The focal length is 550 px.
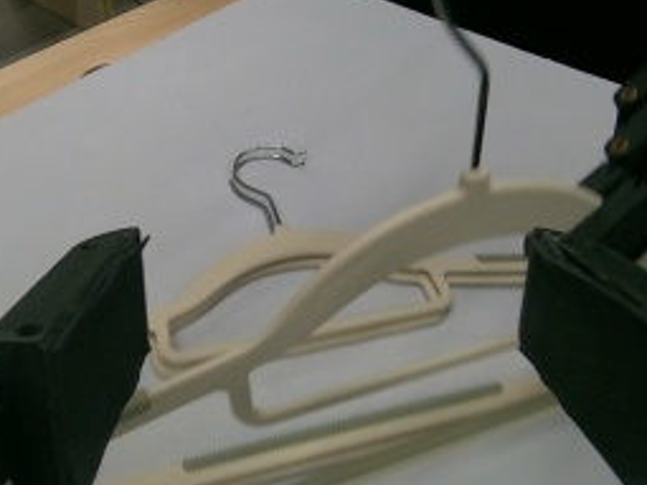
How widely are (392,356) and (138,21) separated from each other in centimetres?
42.8

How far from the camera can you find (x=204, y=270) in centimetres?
30.3

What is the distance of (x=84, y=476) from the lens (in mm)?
73

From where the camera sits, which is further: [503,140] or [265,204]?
[503,140]

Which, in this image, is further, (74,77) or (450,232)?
(74,77)

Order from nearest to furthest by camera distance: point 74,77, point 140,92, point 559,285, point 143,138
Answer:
point 559,285
point 143,138
point 140,92
point 74,77

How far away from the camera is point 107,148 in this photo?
36.7cm

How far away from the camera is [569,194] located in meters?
0.177

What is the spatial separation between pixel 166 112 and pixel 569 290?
36.2 cm

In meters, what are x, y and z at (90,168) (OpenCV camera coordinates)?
(-0.155, -0.049, 0.353)

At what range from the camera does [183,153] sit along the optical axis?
370mm

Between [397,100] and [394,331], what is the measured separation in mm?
208

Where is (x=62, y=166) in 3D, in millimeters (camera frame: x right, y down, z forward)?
(-174, -51, 352)

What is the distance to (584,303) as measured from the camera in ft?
0.278

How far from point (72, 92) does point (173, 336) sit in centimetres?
24.1

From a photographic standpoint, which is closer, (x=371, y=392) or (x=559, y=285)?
(x=559, y=285)

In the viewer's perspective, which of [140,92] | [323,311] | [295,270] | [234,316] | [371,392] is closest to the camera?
[323,311]

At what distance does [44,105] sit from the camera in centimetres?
39.4

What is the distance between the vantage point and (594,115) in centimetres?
42.9

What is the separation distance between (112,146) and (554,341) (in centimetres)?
34.3

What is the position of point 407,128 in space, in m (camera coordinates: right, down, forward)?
(0.060, -0.083, 0.405)

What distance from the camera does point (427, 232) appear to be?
159mm

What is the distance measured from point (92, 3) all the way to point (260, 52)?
138.8cm
